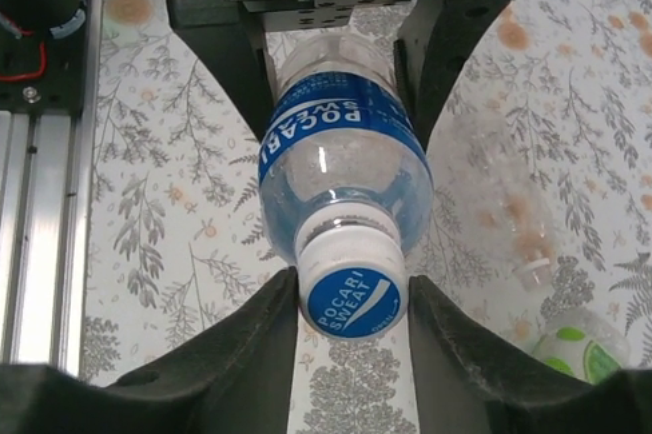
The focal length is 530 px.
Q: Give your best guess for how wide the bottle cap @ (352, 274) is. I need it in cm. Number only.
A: 2.8
